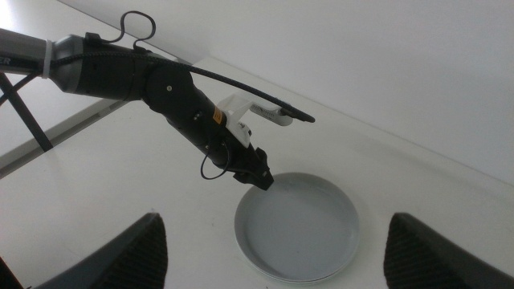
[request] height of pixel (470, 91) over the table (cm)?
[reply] 14.2 cm
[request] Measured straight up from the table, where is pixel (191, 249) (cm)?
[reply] 0.0 cm
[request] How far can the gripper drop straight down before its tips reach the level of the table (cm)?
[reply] 37.0 cm
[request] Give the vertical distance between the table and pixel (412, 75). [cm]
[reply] 13.6 cm
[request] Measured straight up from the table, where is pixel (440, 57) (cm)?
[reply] 18.1 cm
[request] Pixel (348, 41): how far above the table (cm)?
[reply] 16.2 cm
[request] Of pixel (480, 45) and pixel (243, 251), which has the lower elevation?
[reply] Pixel (243, 251)
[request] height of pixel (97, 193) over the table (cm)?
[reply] 0.0 cm
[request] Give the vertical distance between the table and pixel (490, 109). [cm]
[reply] 12.4 cm
